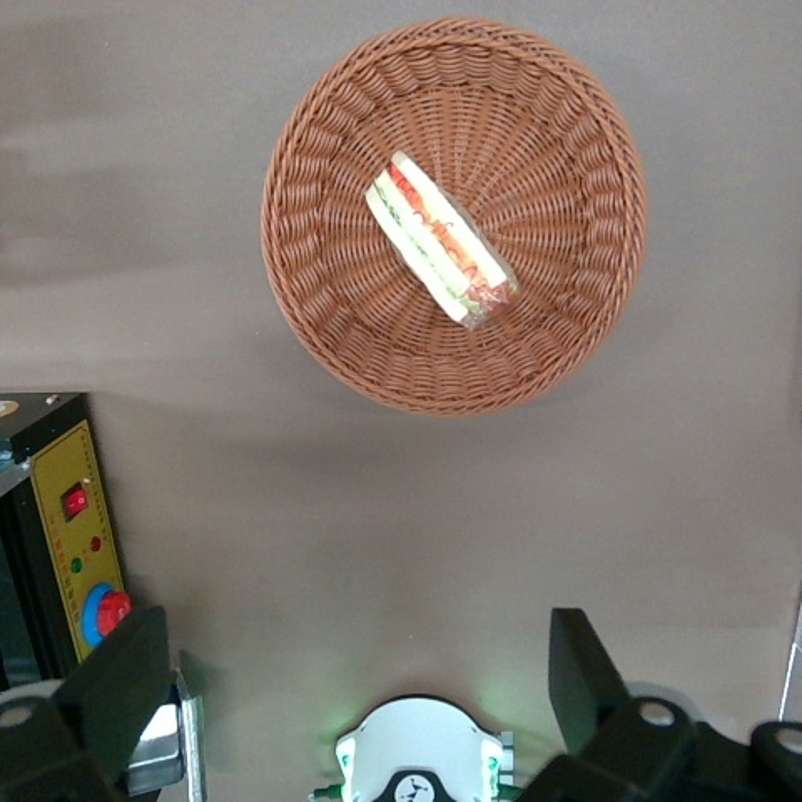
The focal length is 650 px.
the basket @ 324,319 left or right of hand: left
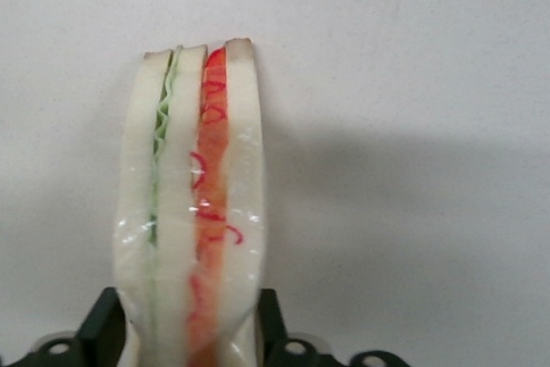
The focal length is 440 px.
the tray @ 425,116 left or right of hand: right
